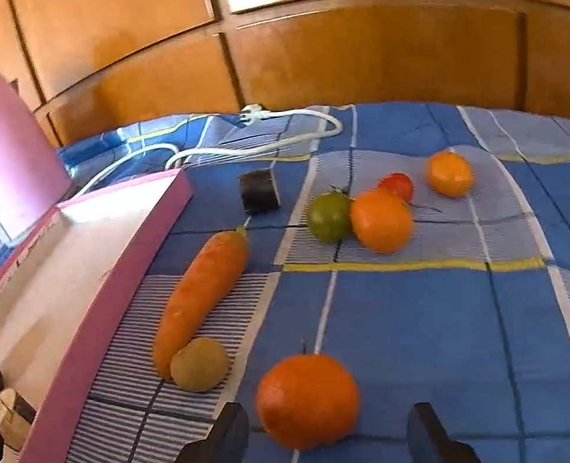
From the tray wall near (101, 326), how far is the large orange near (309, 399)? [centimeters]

14.8 cm

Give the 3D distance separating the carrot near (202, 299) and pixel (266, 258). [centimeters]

5.9 cm

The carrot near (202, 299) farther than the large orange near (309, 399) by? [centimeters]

8.7 cm

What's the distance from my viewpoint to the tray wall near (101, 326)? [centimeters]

19.5 cm

